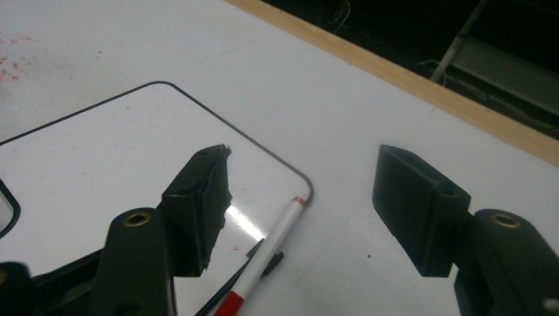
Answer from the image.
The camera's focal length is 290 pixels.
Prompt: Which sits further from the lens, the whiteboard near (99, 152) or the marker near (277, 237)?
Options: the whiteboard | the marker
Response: the whiteboard

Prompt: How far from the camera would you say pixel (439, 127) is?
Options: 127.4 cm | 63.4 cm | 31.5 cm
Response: 31.5 cm

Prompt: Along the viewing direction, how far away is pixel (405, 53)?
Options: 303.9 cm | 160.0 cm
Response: 160.0 cm

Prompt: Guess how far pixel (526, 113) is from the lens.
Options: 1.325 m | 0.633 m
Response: 1.325 m

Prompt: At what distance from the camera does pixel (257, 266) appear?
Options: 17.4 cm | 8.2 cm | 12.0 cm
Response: 17.4 cm

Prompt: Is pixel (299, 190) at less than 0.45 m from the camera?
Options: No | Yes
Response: Yes

